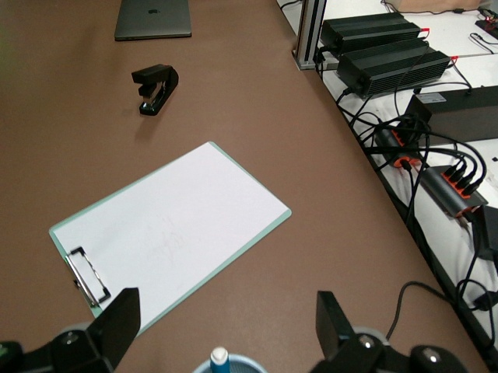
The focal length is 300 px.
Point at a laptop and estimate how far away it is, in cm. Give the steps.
Location: (142, 19)
Endpoints: (117, 20), (190, 20)
Apparent size = 190 − 117 = 73 px
Actual size ≈ 21.2 cm
Depth = focal length × actual size / apparent size = 300 × 21.2 / 73 = 87.1 cm
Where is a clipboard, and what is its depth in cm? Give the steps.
Location: (161, 236)
Endpoints: (80, 289), (261, 184)
Apparent size = √((261 − 80)² + (289 − 184)²) = 209 px
Actual size ≈ 30.6 cm
Depth = focal length × actual size / apparent size = 300 × 30.6 / 209 = 43.9 cm
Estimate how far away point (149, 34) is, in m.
0.83
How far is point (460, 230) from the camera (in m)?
0.49
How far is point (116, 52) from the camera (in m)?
0.79
